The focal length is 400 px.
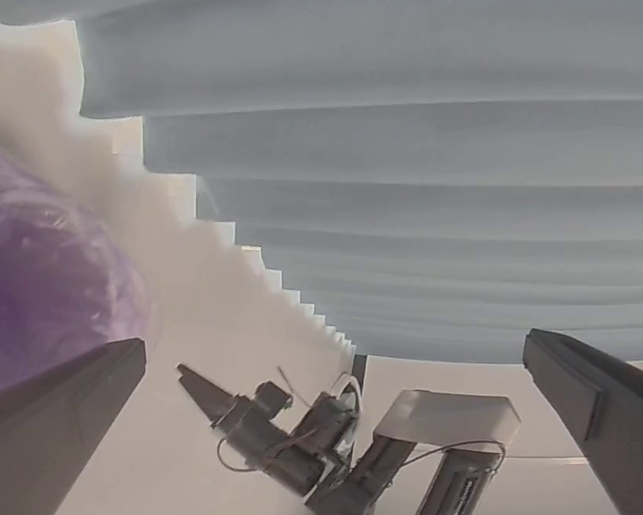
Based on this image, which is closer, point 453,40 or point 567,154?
point 453,40

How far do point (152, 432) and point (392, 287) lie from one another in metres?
0.763

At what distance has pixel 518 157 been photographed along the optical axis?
508 millimetres

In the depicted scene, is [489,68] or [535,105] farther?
[535,105]

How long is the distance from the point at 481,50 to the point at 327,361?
2.001 m

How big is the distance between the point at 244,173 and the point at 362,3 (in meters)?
0.363

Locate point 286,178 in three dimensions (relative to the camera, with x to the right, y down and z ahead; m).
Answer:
(-0.057, -0.126, 0.639)

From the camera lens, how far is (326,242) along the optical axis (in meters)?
0.999

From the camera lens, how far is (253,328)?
1.332 meters

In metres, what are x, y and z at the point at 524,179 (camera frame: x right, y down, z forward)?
(0.287, -0.099, 0.528)

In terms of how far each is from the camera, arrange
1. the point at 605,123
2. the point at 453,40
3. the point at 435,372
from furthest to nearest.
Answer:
the point at 435,372
the point at 605,123
the point at 453,40

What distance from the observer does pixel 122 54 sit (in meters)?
0.508

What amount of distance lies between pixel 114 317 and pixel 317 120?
37.6 centimetres

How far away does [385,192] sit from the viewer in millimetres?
737

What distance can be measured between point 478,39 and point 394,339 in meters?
1.823

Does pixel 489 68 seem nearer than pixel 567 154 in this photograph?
Yes

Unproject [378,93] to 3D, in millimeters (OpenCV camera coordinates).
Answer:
(63, -175, 411)

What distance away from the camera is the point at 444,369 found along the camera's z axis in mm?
2528

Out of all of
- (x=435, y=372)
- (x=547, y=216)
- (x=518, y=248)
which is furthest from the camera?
(x=435, y=372)

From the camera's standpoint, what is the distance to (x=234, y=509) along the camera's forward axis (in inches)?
50.60

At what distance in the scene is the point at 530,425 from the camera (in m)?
2.348

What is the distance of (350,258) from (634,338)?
4.922 feet

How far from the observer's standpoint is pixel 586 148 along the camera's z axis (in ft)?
1.550
